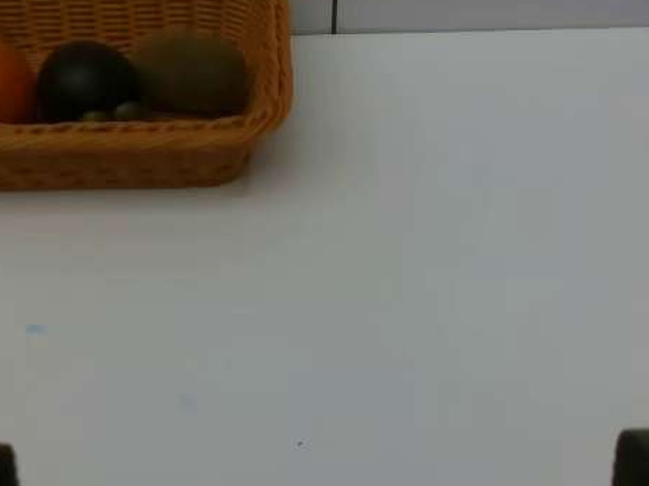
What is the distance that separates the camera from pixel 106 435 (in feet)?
1.391

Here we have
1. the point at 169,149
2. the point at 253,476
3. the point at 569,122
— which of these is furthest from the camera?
the point at 569,122

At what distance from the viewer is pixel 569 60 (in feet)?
2.157

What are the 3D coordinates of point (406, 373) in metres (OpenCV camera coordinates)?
(0.043, 0.069, 0.452)

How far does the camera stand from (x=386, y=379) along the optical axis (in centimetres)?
45.0

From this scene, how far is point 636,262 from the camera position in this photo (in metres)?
0.512

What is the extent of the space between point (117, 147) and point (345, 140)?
168 millimetres

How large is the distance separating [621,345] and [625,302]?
3.2cm

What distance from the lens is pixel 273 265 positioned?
50.7cm

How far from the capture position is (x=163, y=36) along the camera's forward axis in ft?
1.869

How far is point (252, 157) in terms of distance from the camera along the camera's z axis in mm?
575

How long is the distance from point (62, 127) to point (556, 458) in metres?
0.317

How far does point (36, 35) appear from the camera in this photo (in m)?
0.623

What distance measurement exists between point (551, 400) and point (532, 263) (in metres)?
0.096

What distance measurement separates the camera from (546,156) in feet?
1.900

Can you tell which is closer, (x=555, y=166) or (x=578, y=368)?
(x=578, y=368)

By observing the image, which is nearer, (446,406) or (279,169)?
(446,406)

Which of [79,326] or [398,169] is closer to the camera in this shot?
[79,326]

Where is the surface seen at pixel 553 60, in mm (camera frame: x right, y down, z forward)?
(170, -136, 657)

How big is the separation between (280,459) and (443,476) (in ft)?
0.256

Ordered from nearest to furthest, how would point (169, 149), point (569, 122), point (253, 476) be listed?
point (253, 476)
point (169, 149)
point (569, 122)

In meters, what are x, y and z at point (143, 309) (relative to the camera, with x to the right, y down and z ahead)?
(-0.102, 0.038, 0.482)

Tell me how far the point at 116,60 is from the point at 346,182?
0.534 feet
